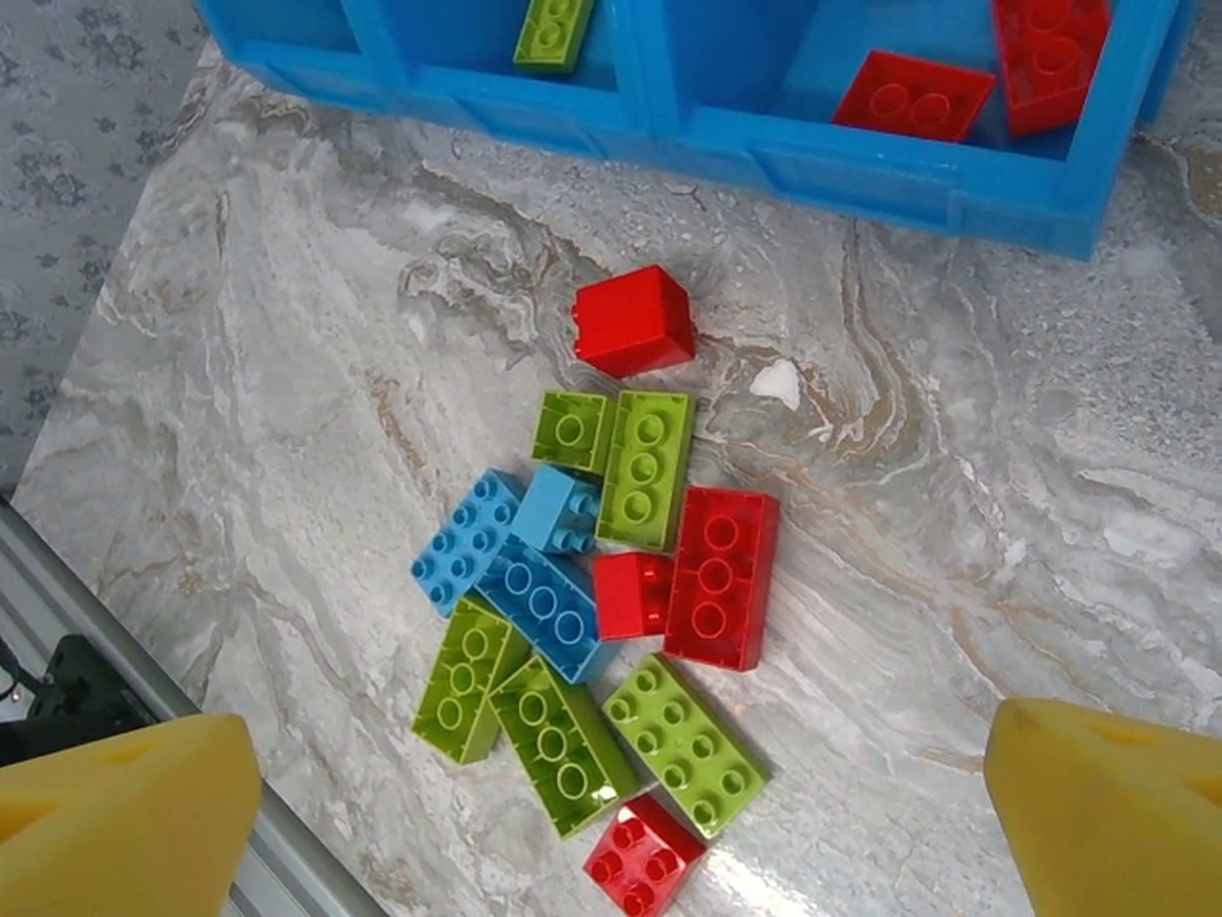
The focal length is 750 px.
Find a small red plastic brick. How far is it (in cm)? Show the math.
Location: (634, 316)
Opposite edges: (577, 336), (688, 309)
Span in the image = sqrt((688 - 577)**2 + (336 - 309)**2) = 114 px
Physical span ~ 4.8 cm
Depth = focal length * physical span / span in the image = 750 * 4.8 / 114 = 31.6 cm
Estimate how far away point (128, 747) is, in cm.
8.2
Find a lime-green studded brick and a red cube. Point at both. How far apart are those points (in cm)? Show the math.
Lime-green studded brick: pixel (711, 774), depth ~ 27.3 cm
Red cube: pixel (631, 581), depth ~ 27.8 cm
Gap across the image ~ 7.6 cm
Depth gap = 27.8 - 27.3 = 0.5 cm
Distance = sqrt(gap across the image**2 + depth gap**2) = sqrt(7.6**2 + 0.5**2) = 7.6 cm
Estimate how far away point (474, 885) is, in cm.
32.2
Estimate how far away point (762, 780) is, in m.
0.265
